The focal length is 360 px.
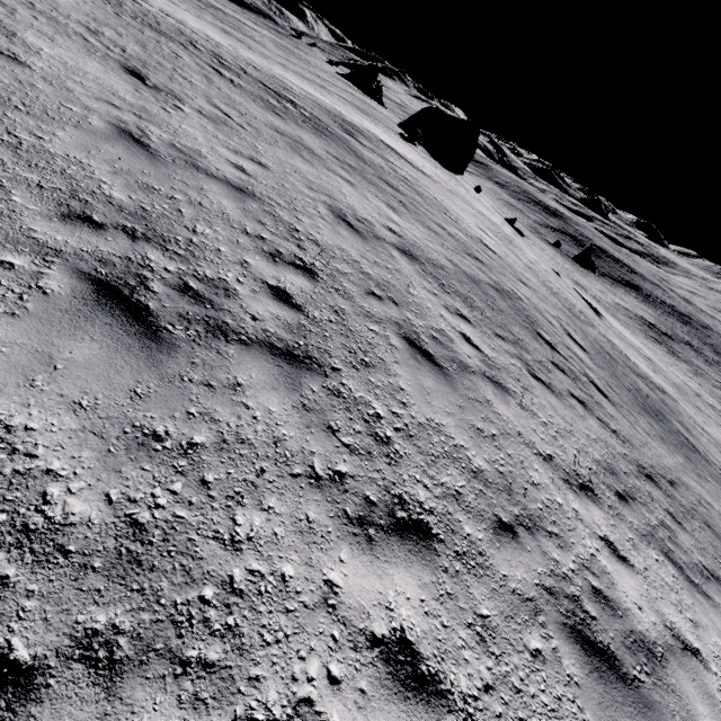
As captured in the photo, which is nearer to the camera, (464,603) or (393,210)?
(464,603)

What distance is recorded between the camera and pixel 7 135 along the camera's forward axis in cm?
438

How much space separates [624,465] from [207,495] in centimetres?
879

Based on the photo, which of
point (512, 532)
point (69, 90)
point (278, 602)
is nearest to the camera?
point (278, 602)

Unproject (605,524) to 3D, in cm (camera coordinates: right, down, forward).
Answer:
(372, 249, 548)

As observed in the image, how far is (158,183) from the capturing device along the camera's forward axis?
5344 millimetres

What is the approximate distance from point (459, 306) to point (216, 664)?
7.92 meters

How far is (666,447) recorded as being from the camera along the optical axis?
1193cm

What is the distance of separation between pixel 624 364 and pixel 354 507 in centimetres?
1792

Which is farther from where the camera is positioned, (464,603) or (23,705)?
(464,603)

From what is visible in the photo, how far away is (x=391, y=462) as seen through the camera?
3.86 m

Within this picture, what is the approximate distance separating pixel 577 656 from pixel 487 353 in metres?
5.12

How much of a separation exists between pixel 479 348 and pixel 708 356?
266 ft

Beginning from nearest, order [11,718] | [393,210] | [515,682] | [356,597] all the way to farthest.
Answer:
[11,718] < [356,597] < [515,682] < [393,210]

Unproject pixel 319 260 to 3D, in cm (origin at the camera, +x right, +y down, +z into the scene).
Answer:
(-72, -174, 628)

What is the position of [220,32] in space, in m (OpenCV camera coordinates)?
(-11.52, -26.97, 29.61)

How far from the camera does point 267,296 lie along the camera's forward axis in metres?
4.76

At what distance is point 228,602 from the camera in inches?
90.0

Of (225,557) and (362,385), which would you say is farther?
(362,385)

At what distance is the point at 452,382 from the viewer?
576 cm

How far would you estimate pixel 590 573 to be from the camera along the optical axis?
432 cm

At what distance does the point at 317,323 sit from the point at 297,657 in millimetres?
3564

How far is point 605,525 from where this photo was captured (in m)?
5.45
